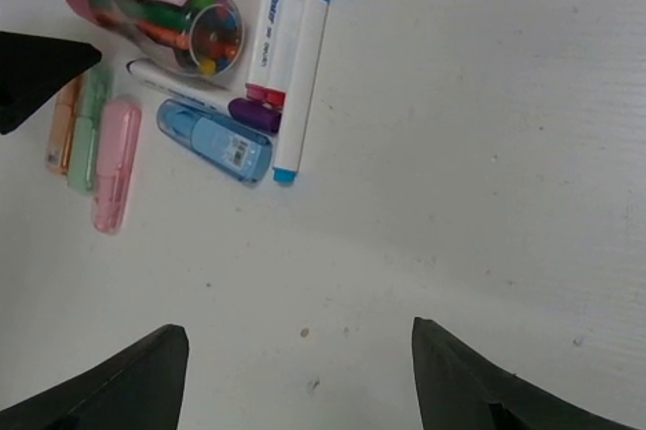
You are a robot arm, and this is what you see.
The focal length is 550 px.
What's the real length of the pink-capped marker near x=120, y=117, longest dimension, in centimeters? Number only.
8.5
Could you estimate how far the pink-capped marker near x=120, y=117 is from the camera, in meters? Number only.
0.341
